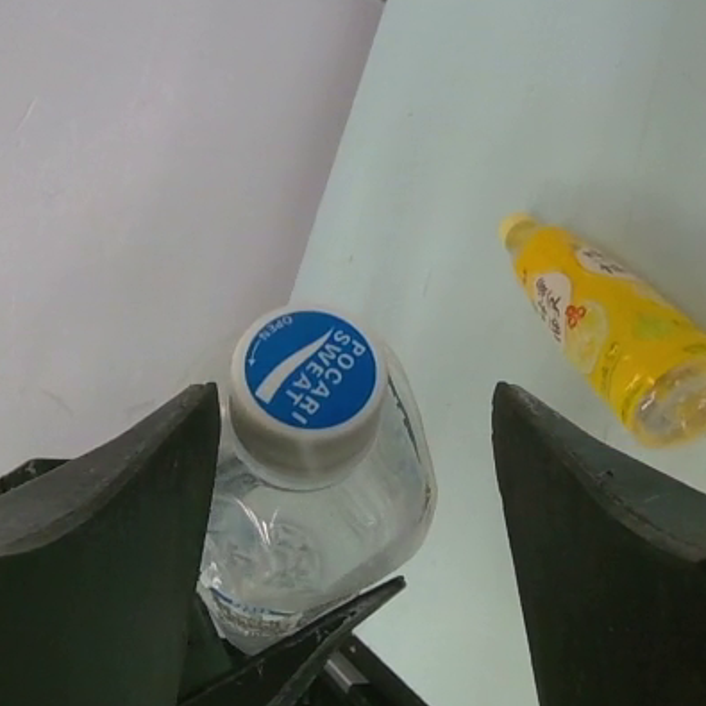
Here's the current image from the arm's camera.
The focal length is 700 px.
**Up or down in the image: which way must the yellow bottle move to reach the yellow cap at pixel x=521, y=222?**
Up

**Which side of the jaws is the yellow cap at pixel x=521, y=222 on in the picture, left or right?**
Right

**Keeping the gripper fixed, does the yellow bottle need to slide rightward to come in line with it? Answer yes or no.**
No

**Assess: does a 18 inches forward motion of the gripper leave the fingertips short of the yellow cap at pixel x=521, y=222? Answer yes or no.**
No

